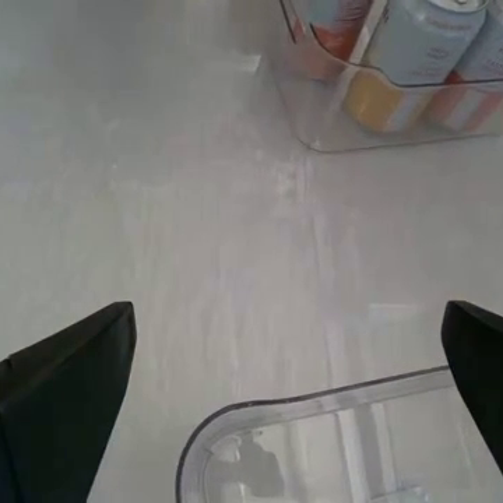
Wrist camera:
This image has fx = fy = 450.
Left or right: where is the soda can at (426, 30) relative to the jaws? Right.
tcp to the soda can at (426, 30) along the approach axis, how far 9.4in.
